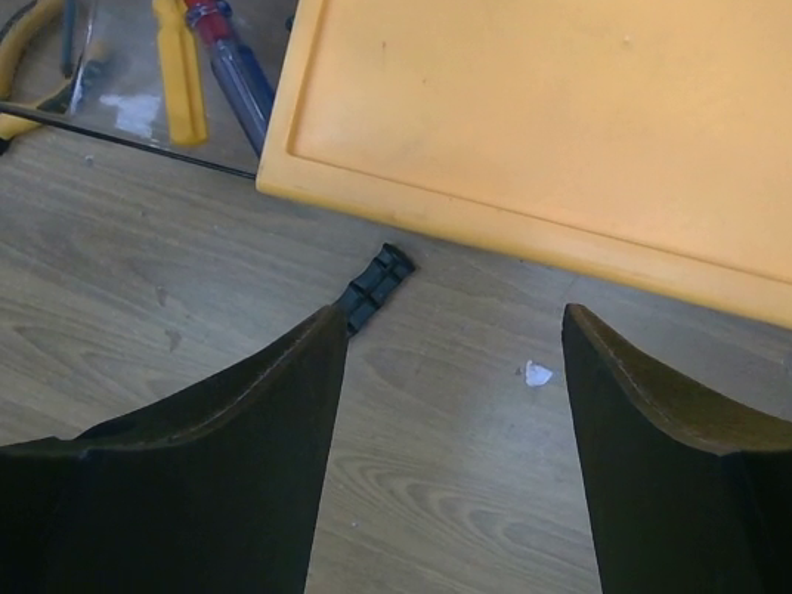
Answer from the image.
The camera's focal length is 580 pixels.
Moving the yellow-handled screwdriver seen at column 175, row 39 only sideways to close the gap with the yellow-handled pliers seen at column 40, row 11, does it go left or right?
left
Scanning the photo from left to right, which object comes up first: the yellow-handled pliers seen at column 40, row 11 or the yellow-handled screwdriver seen at column 175, row 39?
the yellow-handled pliers
